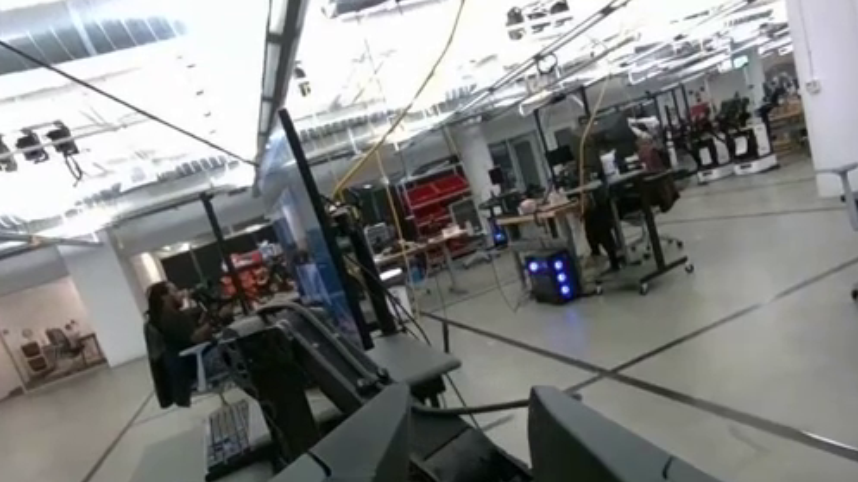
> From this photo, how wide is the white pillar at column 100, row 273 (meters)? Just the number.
0.505
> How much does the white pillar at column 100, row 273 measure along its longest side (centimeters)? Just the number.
113.9
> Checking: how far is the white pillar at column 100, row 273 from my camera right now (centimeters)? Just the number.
539.2
